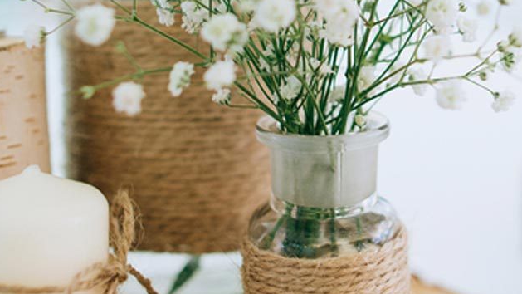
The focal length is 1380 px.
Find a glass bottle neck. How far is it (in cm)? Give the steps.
Pixel: (322, 212)
Opposite edges: (273, 209), (373, 208)
Apparent size = √((373 - 273)² + (209 - 208)²) = 100 px
True size ≈ 3.3 cm
Depth = focal length · true size / apparent size = 1380 · 3.3 / 100 = 45.5 cm
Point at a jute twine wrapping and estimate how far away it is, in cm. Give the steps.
Pixel: (164, 146)
Opposite edges: (65, 32), (242, 237)
Apparent size = √((242 - 65)² + (237 - 32)²) = 271 px
True size ≈ 10.1 cm
Depth = focal length · true size / apparent size = 1380 · 10.1 / 271 = 51.4 cm
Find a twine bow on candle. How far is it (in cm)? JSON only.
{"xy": [90, 281], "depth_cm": 43.0}
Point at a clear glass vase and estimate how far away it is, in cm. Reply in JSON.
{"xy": [166, 136], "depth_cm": 51.1}
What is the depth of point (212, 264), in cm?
52.9
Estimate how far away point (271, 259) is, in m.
0.440
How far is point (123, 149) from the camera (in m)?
0.514
